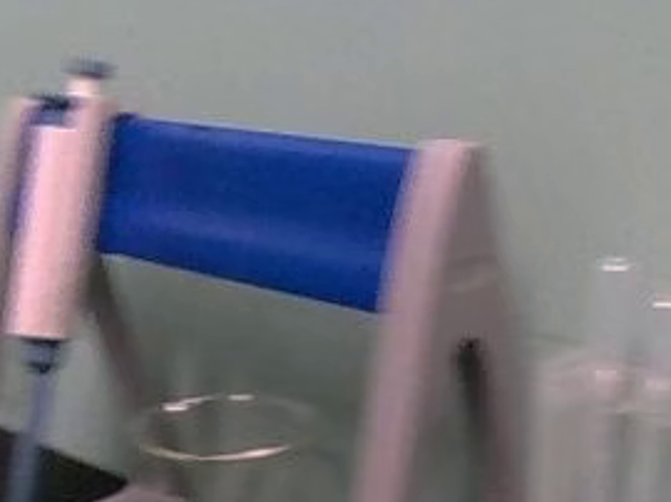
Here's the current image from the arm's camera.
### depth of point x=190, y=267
0.471 m

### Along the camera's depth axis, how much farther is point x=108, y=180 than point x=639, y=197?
0.086 m

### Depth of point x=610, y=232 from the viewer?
0.436 m

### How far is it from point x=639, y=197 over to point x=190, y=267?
0.208 m

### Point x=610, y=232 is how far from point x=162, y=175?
0.212 m

